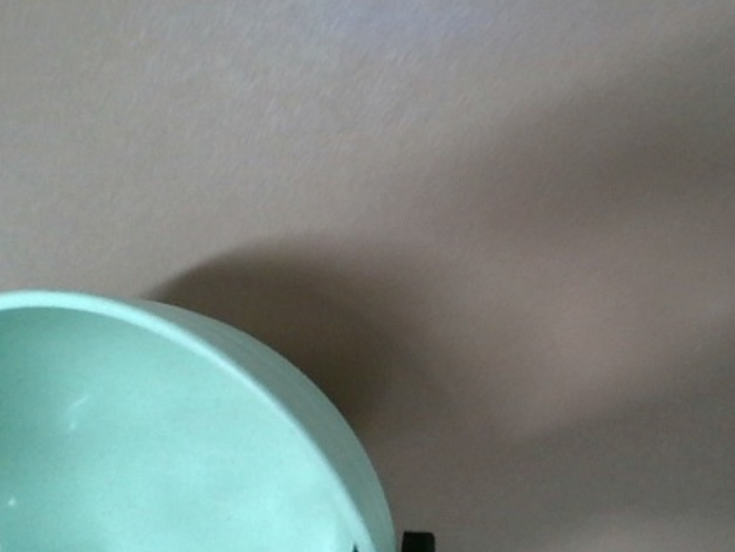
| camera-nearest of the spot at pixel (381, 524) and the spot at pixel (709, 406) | the spot at pixel (381, 524) |
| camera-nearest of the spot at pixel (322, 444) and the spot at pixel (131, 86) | the spot at pixel (322, 444) |
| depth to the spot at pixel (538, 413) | 7.2 inches |
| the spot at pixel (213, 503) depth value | 7.7 inches |
